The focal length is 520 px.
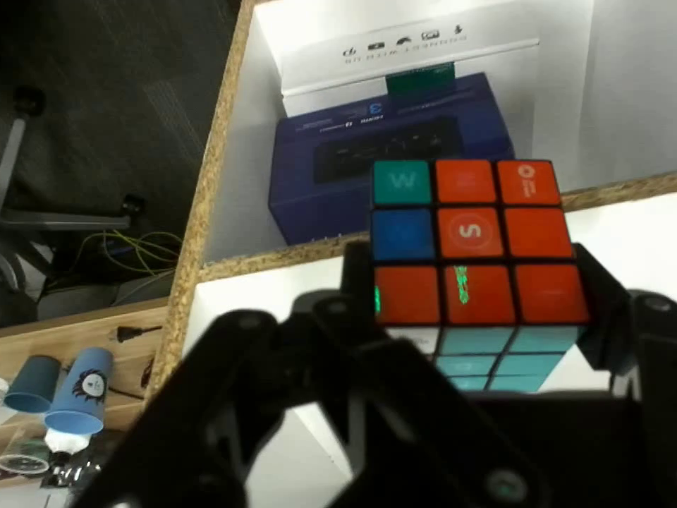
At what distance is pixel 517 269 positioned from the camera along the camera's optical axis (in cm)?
14.2

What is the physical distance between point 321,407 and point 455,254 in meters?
0.06

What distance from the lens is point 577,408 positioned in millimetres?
89

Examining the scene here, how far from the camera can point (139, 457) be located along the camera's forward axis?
3.15 inches

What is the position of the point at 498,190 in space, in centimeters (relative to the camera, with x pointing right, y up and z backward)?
(5.0, 2.0, -15.7)

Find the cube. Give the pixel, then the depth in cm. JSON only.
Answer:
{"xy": [472, 233], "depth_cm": 14.8}

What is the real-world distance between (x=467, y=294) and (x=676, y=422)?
0.224 ft

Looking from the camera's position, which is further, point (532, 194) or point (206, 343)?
point (532, 194)

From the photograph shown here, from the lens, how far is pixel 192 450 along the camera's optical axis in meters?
0.08

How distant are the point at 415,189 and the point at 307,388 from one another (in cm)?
7.1

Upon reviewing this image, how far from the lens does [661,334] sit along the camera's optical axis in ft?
0.35

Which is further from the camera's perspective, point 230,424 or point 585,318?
point 585,318

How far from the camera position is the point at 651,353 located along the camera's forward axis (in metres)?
0.09

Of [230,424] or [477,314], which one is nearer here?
[230,424]

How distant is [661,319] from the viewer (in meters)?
0.11

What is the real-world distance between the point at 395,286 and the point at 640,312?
0.197 ft

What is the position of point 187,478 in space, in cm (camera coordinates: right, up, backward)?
(-2.2, -3.3, -7.7)

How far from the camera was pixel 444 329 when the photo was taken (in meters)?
0.14
